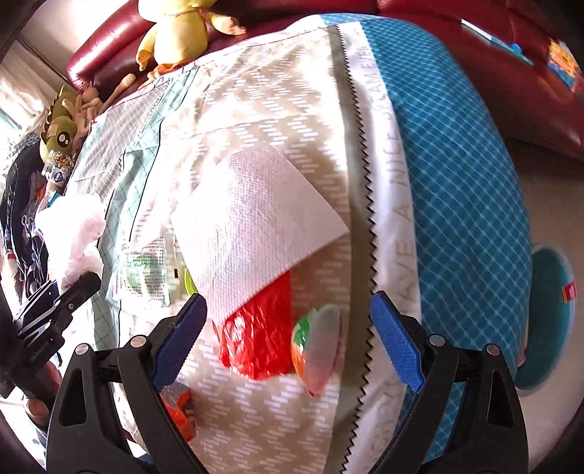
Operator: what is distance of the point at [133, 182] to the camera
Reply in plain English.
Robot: The camera is 28.7 cm from the point at [133, 182].
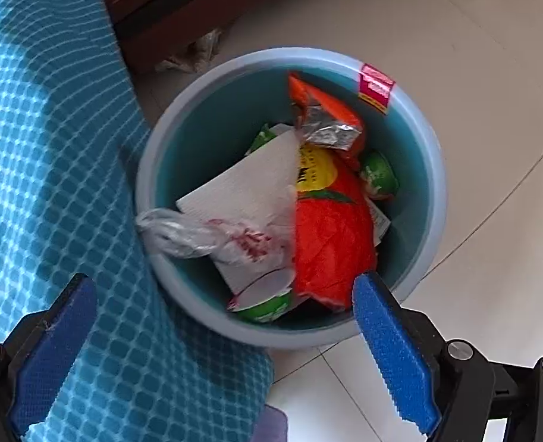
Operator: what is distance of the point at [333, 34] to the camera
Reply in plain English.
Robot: The camera is 76.2 cm from the point at [333, 34].
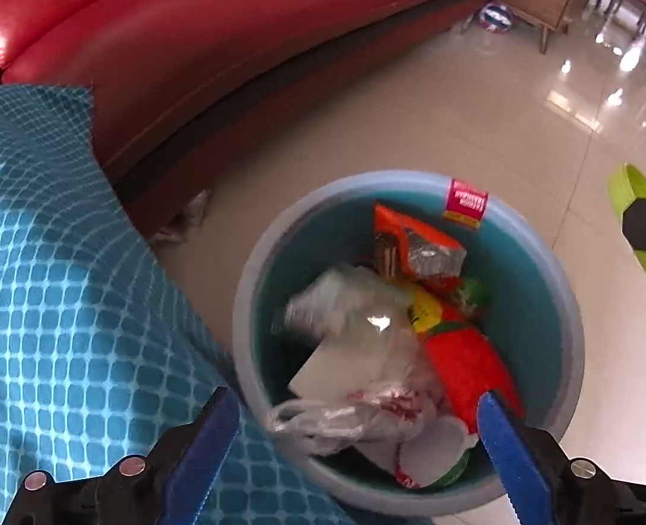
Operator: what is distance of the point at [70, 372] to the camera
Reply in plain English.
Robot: The camera is 12.4 cm from the point at [70, 372].
